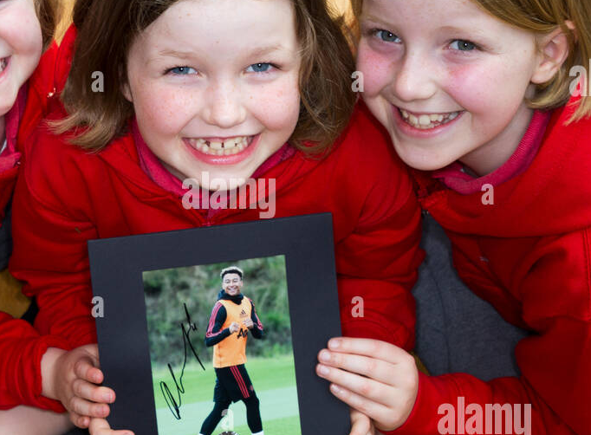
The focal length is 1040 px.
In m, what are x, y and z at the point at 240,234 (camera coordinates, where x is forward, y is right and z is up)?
(1.15, -0.06, -0.02)

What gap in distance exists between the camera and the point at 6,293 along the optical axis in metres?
1.48

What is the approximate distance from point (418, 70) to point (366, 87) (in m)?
0.09

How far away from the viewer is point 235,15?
1007 millimetres

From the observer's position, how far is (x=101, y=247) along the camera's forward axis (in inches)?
44.9

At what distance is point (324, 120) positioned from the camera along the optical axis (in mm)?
1165

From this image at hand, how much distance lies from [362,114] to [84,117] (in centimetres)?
32

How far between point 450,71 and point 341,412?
0.41m

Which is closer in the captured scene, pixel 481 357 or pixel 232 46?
pixel 232 46

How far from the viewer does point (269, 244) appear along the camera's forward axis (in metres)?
1.16

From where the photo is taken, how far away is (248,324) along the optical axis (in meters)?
1.17

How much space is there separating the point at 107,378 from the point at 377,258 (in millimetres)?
369

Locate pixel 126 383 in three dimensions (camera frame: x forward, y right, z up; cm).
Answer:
(117, -19, -19)

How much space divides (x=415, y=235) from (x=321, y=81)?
0.28 m

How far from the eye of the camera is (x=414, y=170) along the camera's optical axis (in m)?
1.28

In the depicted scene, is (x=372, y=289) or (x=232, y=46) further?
(x=372, y=289)

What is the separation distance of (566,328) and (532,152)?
0.20 m

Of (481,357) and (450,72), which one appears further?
(481,357)

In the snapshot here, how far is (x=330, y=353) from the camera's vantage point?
3.88ft

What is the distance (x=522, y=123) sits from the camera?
46.4 inches

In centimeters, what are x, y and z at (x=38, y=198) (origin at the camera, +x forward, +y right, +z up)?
(122, -30, 2)
